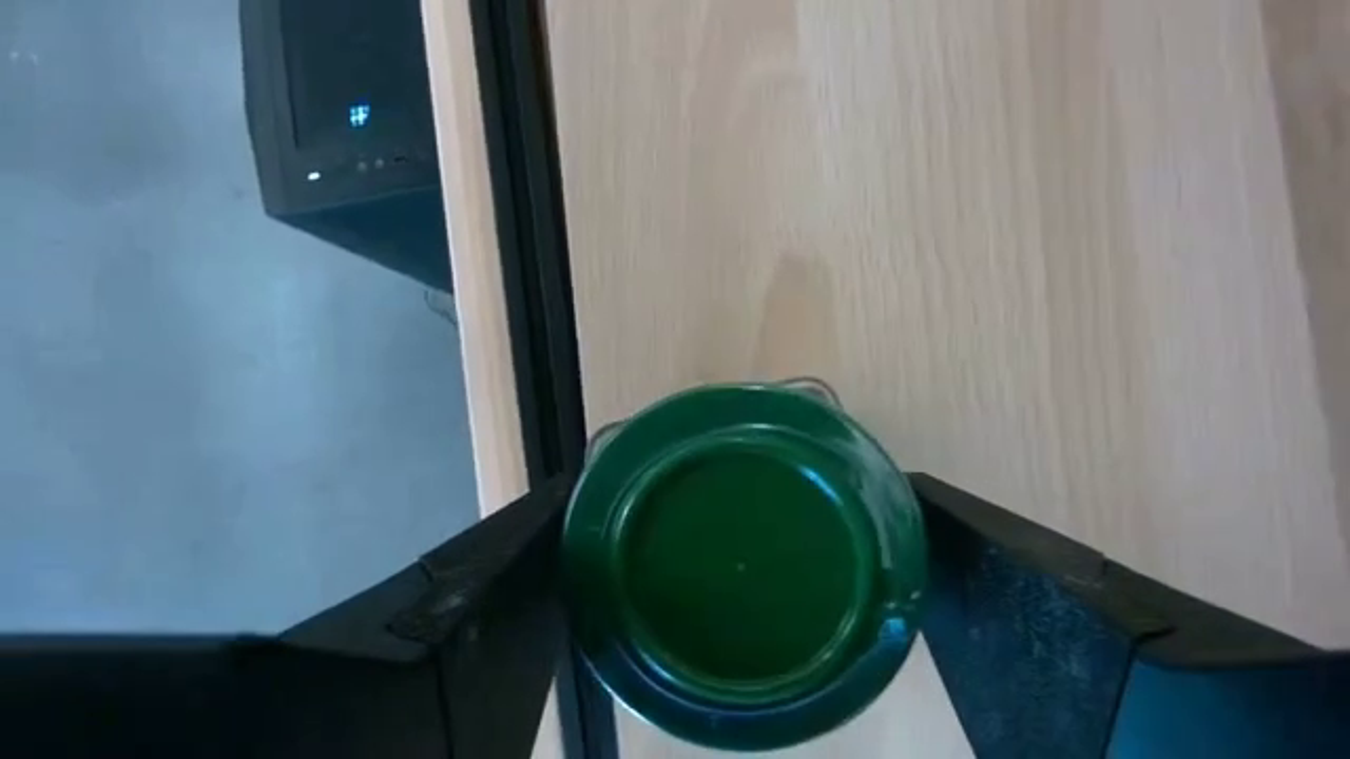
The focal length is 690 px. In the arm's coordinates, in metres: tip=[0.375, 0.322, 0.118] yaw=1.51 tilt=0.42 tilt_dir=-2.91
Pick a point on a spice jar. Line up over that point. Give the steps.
Spice jar: at (743, 559)
Spot straight below the gripper: (743, 504)
Offset right in the image ≈ 0.002 m
Offset up in the image ≈ -0.002 m
Image right, in the arm's axes = (cos(yaw), sin(yaw)) = (cos(1.51), sin(1.51)) = (0.061, 0.998)
Image up, in the arm's axes = (-sin(yaw), cos(yaw)) = (-0.998, 0.061)
Move = offset right · image right + offset up · image up = 0.002 · (0.061, 0.998) + (-0.002) · (-0.998, 0.061) = (0.002, 0.002) m
New position = tip + move = (0.375, 0.322) + (0.002, 0.002) = (0.377, 0.324) m
Length of the move = √(0.002² + 0.002²) = 0.003 m
Lined up before the move (within 0.02 m)? 0.003 < 0.02, so yes
